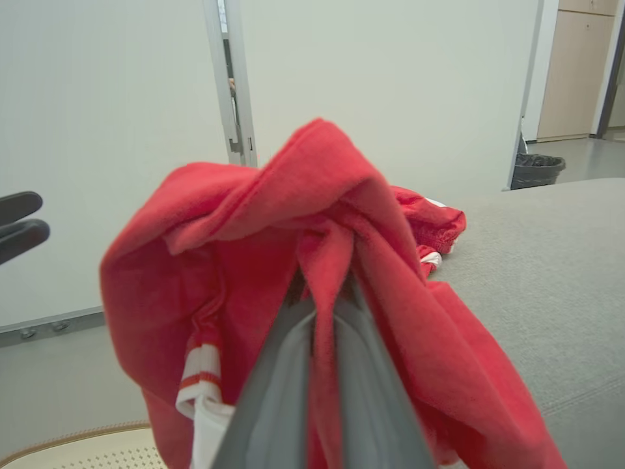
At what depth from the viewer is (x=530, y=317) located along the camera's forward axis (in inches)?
13.59

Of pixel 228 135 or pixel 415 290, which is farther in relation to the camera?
pixel 228 135

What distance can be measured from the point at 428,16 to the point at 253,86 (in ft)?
1.789

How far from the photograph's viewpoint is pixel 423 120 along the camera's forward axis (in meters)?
1.009

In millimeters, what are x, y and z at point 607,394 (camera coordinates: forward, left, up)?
(284, -272, -148)

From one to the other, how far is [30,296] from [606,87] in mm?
4767

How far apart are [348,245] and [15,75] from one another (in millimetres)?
951

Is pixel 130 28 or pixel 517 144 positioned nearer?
pixel 130 28

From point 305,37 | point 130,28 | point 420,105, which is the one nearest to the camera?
point 130,28

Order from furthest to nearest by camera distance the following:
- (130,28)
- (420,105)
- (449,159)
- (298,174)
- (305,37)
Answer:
(449,159), (420,105), (305,37), (130,28), (298,174)

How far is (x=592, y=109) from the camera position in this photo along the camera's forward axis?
3.292m

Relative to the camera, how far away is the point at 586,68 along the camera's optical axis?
3098 mm

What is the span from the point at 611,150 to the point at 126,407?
3.997 m

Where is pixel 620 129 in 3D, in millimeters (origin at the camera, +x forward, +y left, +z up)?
(3366, -3373, 1145)

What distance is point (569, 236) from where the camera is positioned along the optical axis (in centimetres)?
48.9

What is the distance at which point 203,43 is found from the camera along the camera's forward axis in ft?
2.510

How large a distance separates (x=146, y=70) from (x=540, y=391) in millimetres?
927

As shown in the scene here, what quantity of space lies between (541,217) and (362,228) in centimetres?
61.2

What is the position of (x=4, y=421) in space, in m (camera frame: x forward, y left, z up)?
(0.659, 0.676, -0.409)

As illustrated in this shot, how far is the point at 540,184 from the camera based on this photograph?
4.050 ft

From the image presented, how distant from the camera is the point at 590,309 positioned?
352mm

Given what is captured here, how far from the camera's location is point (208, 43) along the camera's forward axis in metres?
0.767
